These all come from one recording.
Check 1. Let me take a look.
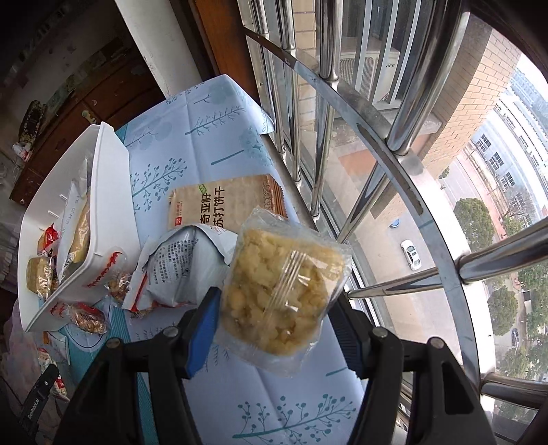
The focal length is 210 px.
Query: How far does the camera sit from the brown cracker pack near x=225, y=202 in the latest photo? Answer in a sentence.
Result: The range from the camera to the brown cracker pack near x=225, y=202 in the latest photo is 20.4 cm.
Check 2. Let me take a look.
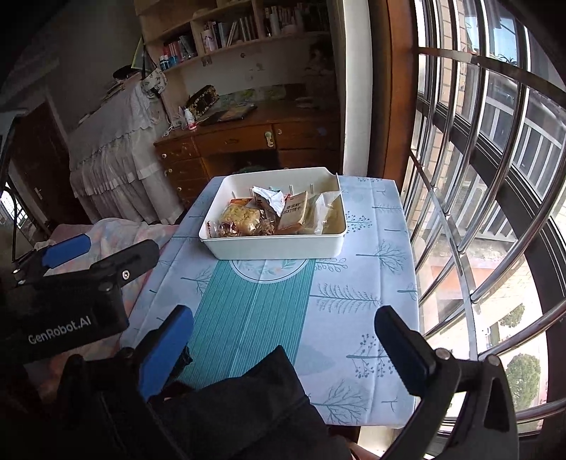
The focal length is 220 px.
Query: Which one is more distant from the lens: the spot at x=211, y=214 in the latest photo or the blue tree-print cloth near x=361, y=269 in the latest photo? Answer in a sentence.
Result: Ranking the spot at x=211, y=214 in the latest photo and the blue tree-print cloth near x=361, y=269 in the latest photo by depth, the farther comes out as the spot at x=211, y=214 in the latest photo.
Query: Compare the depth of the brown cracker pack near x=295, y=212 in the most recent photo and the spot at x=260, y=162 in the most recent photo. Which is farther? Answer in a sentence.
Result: Of the brown cracker pack near x=295, y=212 in the most recent photo and the spot at x=260, y=162 in the most recent photo, the camera is farther from the spot at x=260, y=162 in the most recent photo.
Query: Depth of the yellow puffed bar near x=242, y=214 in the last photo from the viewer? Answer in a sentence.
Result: From where the picture was taken, the yellow puffed bar near x=242, y=214 in the last photo is about 50.3 cm away.
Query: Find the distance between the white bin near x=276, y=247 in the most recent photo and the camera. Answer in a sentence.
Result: As far as I can tell, the white bin near x=276, y=247 in the most recent photo is 45.0 cm from the camera.
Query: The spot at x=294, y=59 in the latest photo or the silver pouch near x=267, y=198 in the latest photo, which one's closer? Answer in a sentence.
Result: Of the silver pouch near x=267, y=198 in the latest photo and the spot at x=294, y=59 in the latest photo, the shallower in depth is the silver pouch near x=267, y=198 in the latest photo.
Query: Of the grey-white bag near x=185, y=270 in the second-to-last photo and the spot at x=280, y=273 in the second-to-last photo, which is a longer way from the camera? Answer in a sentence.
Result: From the camera's viewpoint, the farther of the grey-white bag near x=185, y=270 in the second-to-last photo and the spot at x=280, y=273 in the second-to-last photo is the grey-white bag near x=185, y=270 in the second-to-last photo.
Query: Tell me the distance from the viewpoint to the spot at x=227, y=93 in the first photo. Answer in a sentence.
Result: Looking through the camera, the spot at x=227, y=93 in the first photo is about 28.3 cm away.
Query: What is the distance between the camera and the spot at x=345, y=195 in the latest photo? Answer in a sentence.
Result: The spot at x=345, y=195 in the latest photo has a depth from the camera of 60.1 cm.
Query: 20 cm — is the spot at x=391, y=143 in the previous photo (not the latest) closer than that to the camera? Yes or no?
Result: Yes
